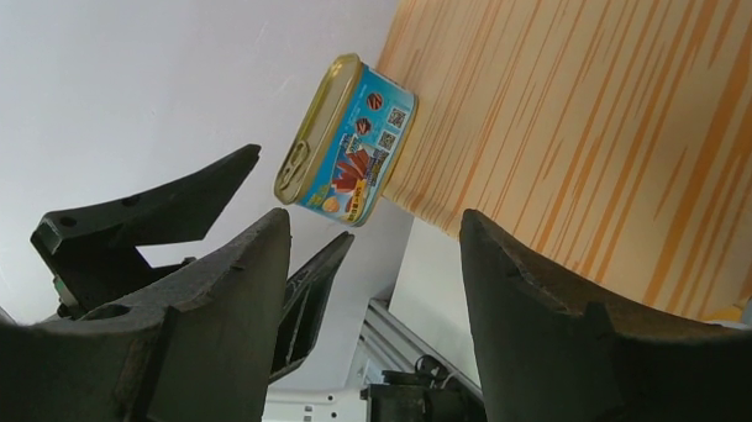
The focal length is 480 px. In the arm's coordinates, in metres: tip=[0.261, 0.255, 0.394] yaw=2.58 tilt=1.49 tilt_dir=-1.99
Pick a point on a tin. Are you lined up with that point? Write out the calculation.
Tin: pixel (345, 151)
Going straight down, the gripper lands at: (536, 253)
Offset right in the picture ≈ -0.101 m
Offset up in the picture ≈ 0.087 m
Picture right, in the arm's axes = (cos(yaw), sin(yaw)) = (cos(2.58), sin(2.58)) = (-0.846, 0.533)
Picture up, in the arm's axes = (-sin(yaw), cos(yaw)) = (-0.533, -0.846)
Move = offset right × picture right + offset up × picture up = -0.101 × (-0.846, 0.533) + 0.087 × (-0.533, -0.846) = (0.039, -0.127) m
Target = tip + move = (0.261, 0.255) + (0.039, -0.127) = (0.300, 0.128) m
Length of the move = √(0.039² + (-0.127)²) = 0.133 m
Lined up (within 0.02 m)? 0.133 ≥ 0.02, so no
